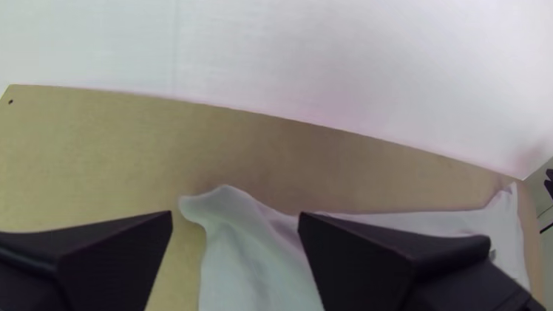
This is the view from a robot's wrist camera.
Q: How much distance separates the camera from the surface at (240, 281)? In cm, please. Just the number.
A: 16.6
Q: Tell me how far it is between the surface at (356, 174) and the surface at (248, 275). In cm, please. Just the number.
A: 14.7
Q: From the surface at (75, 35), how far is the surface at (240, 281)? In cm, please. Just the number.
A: 25.0
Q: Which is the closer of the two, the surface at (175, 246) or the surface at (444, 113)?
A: surface at (175, 246)
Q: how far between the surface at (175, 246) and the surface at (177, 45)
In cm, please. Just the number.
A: 16.3
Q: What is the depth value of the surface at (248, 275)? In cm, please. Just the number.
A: 17.0
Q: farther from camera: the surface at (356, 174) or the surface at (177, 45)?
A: surface at (356, 174)
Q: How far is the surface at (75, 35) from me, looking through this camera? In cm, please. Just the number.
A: 15.6
